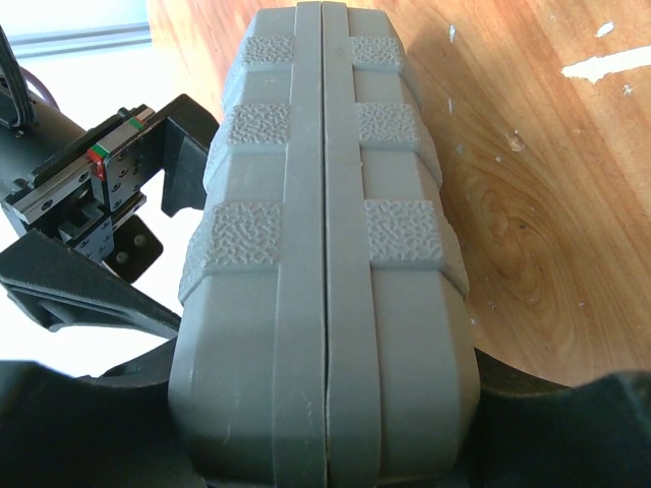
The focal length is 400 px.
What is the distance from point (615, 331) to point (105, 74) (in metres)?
0.844

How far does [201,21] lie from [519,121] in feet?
1.171

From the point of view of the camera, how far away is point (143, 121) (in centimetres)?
19.5

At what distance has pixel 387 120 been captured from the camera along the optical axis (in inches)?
3.58

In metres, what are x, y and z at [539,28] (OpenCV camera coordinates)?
(0.051, -0.053, 0.096)

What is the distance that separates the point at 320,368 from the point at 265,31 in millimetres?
92

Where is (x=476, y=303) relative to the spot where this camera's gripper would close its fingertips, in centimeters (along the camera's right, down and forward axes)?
(5.6, 0.3, 0.2)

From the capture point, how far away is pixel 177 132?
0.202 m

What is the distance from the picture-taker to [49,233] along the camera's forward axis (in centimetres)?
18.8

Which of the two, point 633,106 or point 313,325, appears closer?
point 313,325

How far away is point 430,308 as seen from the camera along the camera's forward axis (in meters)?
0.067

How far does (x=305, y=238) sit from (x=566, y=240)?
0.077m

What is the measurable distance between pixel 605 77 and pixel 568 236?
0.041 metres

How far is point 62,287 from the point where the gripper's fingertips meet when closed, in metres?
0.104

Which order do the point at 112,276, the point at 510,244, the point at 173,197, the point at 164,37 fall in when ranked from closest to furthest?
1. the point at 510,244
2. the point at 112,276
3. the point at 173,197
4. the point at 164,37

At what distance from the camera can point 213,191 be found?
3.40 inches

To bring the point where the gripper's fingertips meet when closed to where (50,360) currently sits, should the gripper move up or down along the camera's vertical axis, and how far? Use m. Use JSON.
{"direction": "down", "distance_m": 0.143}

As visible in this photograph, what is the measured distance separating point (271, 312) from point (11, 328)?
674 mm

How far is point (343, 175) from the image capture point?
0.268ft

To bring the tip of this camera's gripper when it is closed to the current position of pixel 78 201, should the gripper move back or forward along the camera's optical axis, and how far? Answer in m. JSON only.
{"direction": "forward", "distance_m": 0.045}

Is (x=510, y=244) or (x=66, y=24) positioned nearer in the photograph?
(x=510, y=244)

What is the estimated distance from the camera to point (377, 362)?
61mm

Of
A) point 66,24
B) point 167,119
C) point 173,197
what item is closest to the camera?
point 167,119

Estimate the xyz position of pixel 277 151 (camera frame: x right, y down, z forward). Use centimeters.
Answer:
(-1.2, -2.1, 8.6)

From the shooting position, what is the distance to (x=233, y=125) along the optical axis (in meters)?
0.089

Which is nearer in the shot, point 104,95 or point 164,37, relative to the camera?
point 164,37

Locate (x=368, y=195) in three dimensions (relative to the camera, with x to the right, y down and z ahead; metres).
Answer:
(0.007, -0.010, 0.080)
